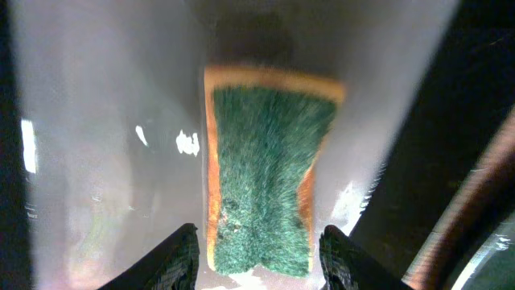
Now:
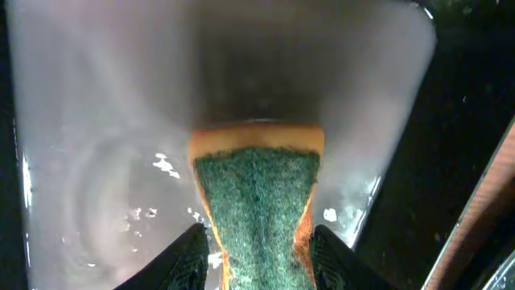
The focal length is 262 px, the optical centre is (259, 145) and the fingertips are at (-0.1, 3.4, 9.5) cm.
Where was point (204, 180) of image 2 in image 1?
[221, 112]
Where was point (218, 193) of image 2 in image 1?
[232, 129]
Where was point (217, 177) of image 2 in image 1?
[235, 111]
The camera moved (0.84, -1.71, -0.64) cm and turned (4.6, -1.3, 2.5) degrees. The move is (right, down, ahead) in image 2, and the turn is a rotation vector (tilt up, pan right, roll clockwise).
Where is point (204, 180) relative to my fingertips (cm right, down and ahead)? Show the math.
In image 1: (221, 112)
Lens distortion: small
Corrected for the turn = (221, 112) rotated by (-4.6, 1.3, -2.5) degrees = (226, 135)
Shift in y = 135 − 180 = -45 px
Pixels from centre = 135 − 145 = -10 px
Depth = (focal length × move down − pixels from centre × move ahead) / shift = (262 × (-1.71) − (-10) × (-0.64)) / (-45) = (-448.02 − 6.4) / (-45) = -454.42 / (-45) = 10.1 cm
Right of the camera = (x − centre x) × depth / focal length = (204 − 259) × 10.1 / 262 = -2.1 cm
Down from the camera = (y − centre y) × depth / focal length = (180 − 145) × 10.1 / 262 = 1.3 cm
Offset = (right, down, depth) − fingertips = (-2.1, 1.3, 10.1) − (-0.1, 3.4, 9.5) = (-2.0, -2.1, 0.6) cm
Would closing now pinch that exact spot? maybe
